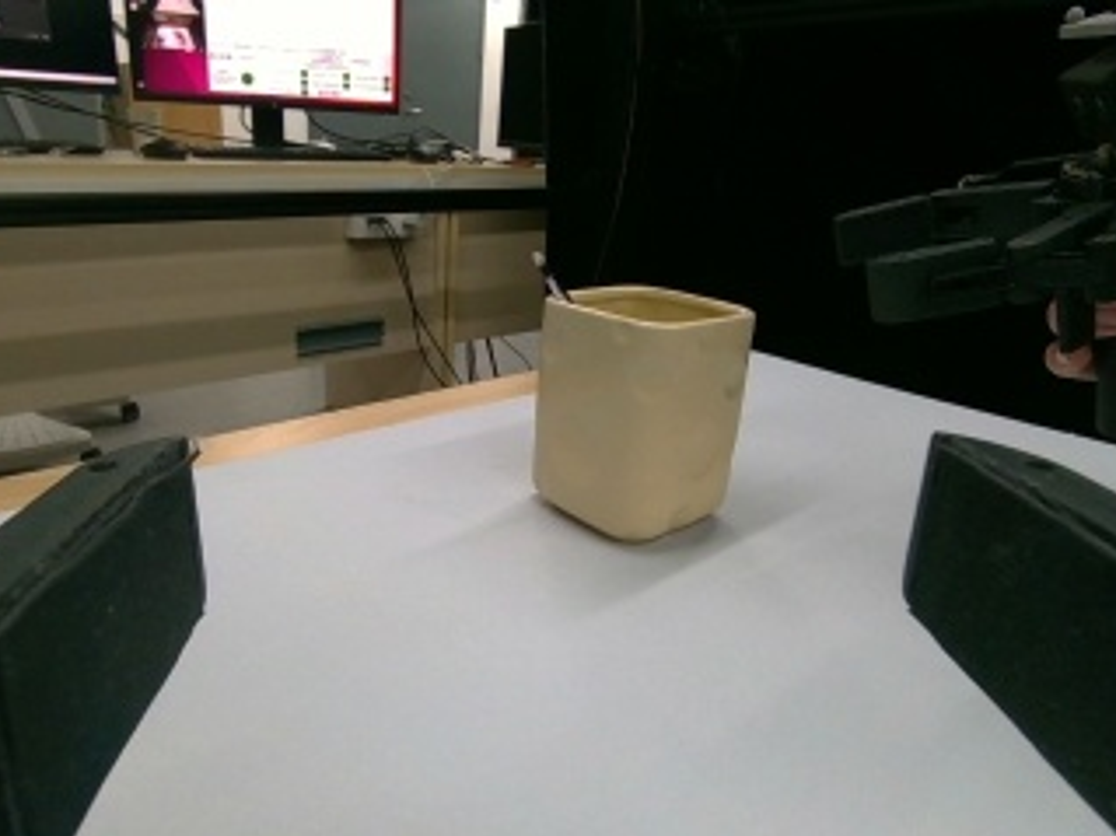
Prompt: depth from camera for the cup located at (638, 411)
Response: ~34 centimetres

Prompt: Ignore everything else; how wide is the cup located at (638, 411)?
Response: ~10 centimetres

